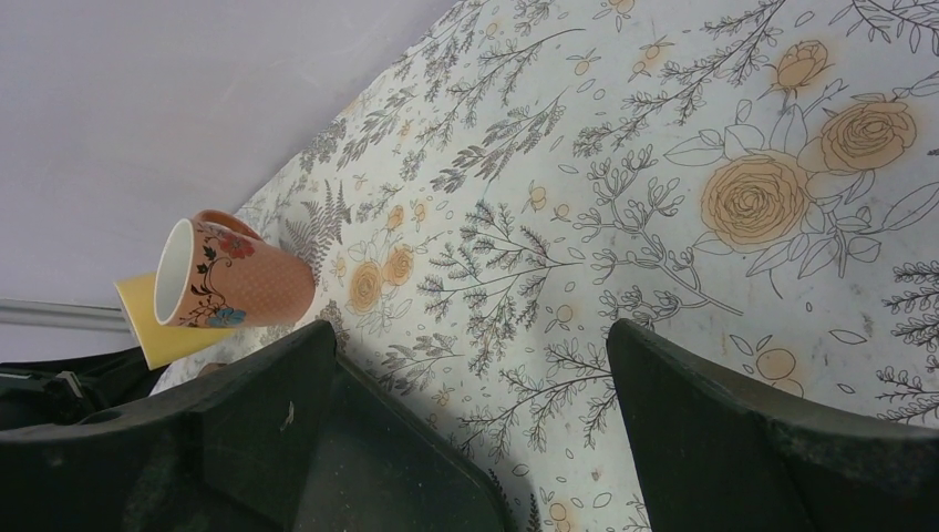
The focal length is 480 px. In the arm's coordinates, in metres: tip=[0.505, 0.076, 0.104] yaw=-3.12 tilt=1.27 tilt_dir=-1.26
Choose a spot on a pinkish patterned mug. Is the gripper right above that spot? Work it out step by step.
Pinkish patterned mug: pixel (233, 283)
Going straight down, the gripper lands at: (616, 355)
Gap right in the image: about -0.267 m
Gap up in the image: about 0.068 m
Image right, in the arm's axes = (cos(yaw), sin(yaw)) = (cos(-3.12), sin(-3.12)) = (-1.000, -0.022)
Image up, in the arm's axes = (-sin(yaw), cos(yaw)) = (0.022, -1.000)
Move = gap right * image right + gap up * image up = -0.267 * (-1.000, -0.022) + 0.068 * (0.022, -1.000) = (0.268, -0.062) m
New position = tip + move = (0.505, 0.076) + (0.268, -0.062) = (0.773, 0.014) m
Distance to move = sqrt(0.268^2 + (-0.062)^2) = 0.275 m
Lined up (within 0.02 m)? 0.275 >= 0.02, so no
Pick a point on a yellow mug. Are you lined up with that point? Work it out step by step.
Yellow mug: pixel (167, 343)
Going straight down, the gripper lands at: (616, 355)
Gap right in the image: about -0.359 m
Gap up in the image: about 0.031 m
Image right, in the arm's axes = (cos(yaw), sin(yaw)) = (cos(-3.12), sin(-3.12)) = (-1.000, -0.022)
Image up, in the arm's axes = (-sin(yaw), cos(yaw)) = (0.022, -1.000)
Move = gap right * image right + gap up * image up = -0.359 * (-1.000, -0.022) + 0.031 * (0.022, -1.000) = (0.360, -0.023) m
New position = tip + move = (0.505, 0.076) + (0.360, -0.023) = (0.865, 0.053) m
Distance to move = sqrt(0.360^2 + (-0.023)^2) = 0.361 m
Lined up (within 0.02 m)? 0.361 >= 0.02, so no
